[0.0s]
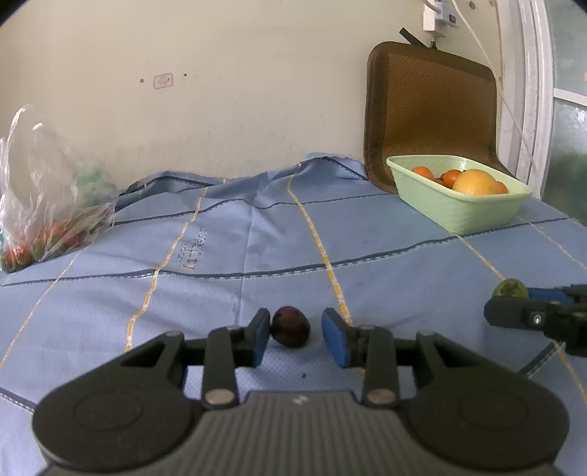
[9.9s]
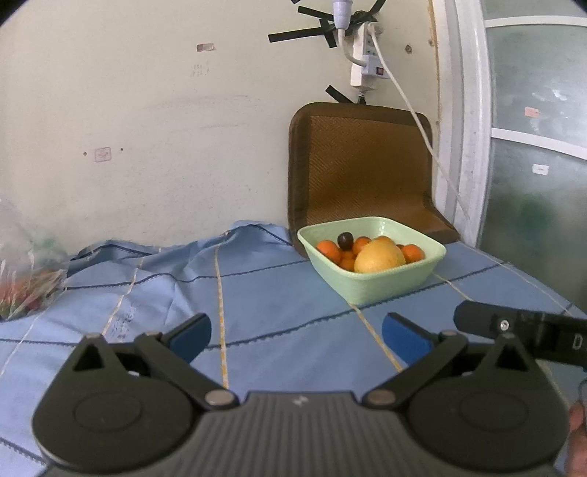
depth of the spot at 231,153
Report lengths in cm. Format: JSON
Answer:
{"estimate_cm": 46.1}
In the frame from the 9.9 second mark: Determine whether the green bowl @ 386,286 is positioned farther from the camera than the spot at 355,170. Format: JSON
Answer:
{"estimate": false}
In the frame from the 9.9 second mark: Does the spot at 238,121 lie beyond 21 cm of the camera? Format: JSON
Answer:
{"estimate": true}
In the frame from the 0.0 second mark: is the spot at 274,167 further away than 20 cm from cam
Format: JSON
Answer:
{"estimate": true}
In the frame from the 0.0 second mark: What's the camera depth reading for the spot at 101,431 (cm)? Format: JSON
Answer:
{"estimate_cm": 3.7}
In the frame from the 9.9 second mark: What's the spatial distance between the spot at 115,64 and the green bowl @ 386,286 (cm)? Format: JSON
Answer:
{"estimate_cm": 56.8}
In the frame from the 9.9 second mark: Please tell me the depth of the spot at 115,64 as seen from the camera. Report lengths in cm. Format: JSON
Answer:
{"estimate_cm": 31.2}
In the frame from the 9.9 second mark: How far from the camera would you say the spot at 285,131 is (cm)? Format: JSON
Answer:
{"estimate_cm": 47.7}
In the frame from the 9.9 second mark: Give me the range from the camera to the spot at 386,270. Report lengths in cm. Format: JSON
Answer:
{"estimate_cm": 29.0}
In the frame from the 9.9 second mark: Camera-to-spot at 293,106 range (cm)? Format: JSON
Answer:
{"estimate_cm": 46.3}
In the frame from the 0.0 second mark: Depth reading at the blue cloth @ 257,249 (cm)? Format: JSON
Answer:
{"estimate_cm": 26.5}
